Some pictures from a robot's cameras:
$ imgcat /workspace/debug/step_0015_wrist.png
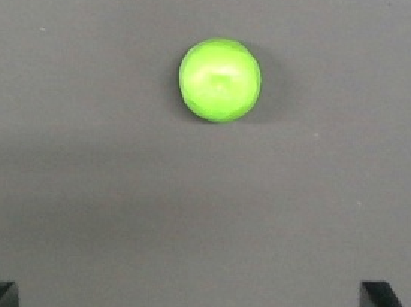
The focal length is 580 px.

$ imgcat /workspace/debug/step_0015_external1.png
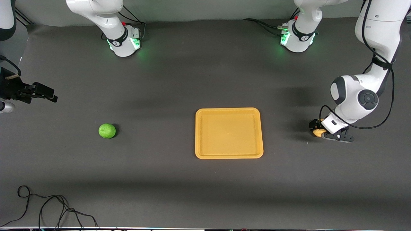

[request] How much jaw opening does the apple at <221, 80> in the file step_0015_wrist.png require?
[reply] 7.6 cm
